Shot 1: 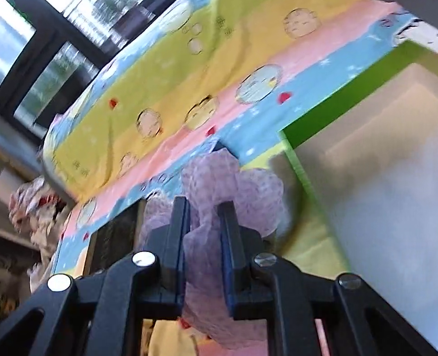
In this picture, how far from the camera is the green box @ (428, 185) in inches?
Somewhere near 8.4 in.

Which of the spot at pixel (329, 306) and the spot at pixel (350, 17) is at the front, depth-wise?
The spot at pixel (329, 306) is closer.

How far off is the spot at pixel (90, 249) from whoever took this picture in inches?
It's 15.6 in away.

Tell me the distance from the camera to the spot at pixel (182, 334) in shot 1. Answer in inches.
I'd say 12.1 in.

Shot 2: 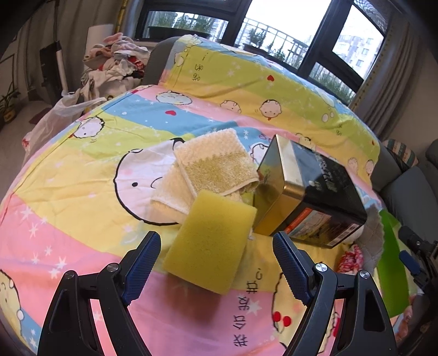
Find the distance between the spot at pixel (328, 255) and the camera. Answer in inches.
Around 8.4 in.

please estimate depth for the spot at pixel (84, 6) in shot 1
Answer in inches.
Somewhere near 40.0 in.

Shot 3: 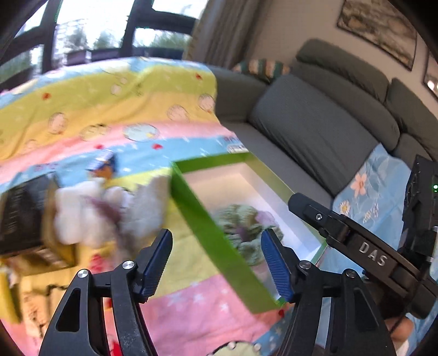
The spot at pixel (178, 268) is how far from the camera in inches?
The camera is 8.7 in from the spot at pixel (178, 268).

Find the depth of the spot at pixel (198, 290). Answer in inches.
Around 8.1 in.

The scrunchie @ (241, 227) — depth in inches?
The scrunchie @ (241, 227) sits about 9.3 in away.

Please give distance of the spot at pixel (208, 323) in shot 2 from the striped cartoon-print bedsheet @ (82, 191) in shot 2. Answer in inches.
Estimated: 8.0 in.

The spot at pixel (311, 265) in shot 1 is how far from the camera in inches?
10.3 in, roughly.

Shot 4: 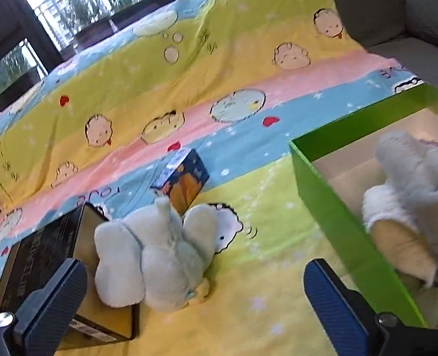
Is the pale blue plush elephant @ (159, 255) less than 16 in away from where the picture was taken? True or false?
True

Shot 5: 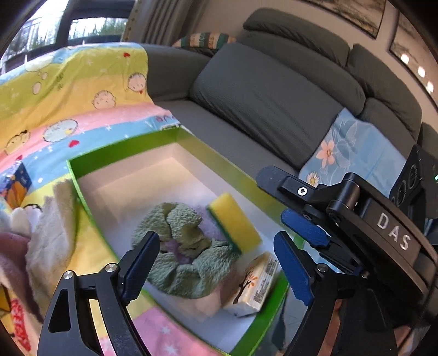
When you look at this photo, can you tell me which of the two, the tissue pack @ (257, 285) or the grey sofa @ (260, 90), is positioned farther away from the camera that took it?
Farther: the grey sofa

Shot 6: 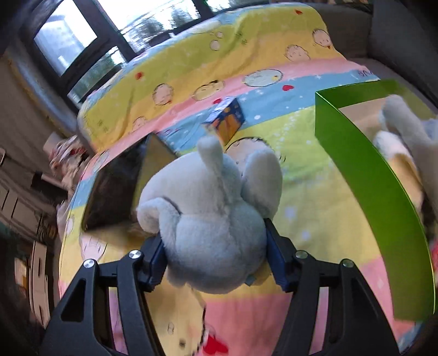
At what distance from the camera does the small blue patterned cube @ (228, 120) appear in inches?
About 9.6 in.

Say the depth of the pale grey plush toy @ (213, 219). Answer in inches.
Somewhere near 3.4 in.

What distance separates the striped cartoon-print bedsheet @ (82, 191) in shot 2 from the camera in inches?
The camera is 6.3 in from the striped cartoon-print bedsheet @ (82, 191) in shot 2.

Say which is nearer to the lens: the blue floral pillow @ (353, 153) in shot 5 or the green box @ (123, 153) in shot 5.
The green box.

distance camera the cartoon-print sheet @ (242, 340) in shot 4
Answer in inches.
7.5 in.

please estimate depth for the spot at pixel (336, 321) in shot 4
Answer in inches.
3.1 in from the camera.

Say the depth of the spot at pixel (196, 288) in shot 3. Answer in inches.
Its depth is about 8.1 in.

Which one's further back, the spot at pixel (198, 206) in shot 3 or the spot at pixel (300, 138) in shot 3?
The spot at pixel (300, 138) in shot 3, it's more distant.

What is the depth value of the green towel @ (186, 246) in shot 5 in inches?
The depth is 6.0 in.

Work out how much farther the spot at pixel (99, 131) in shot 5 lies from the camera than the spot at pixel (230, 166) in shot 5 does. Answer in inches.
Depth difference is 1.6 in.

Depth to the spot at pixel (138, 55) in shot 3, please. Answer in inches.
Depth: 31.5 in.

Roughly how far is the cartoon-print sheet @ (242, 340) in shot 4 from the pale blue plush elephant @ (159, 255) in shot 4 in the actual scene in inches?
The distance is about 3.8 in.

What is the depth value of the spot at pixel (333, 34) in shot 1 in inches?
About 16.9 in from the camera.

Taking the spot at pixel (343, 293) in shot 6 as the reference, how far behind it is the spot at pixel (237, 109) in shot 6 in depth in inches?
8.1 in more distance.

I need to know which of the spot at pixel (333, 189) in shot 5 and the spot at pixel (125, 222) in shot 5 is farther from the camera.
That's the spot at pixel (125, 222) in shot 5.

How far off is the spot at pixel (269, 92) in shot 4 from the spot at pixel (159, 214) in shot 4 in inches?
Estimated: 12.3 in.

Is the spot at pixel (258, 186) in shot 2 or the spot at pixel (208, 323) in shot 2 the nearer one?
The spot at pixel (208, 323) in shot 2, by the look of it.

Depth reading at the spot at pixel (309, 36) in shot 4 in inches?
About 19.6 in from the camera.

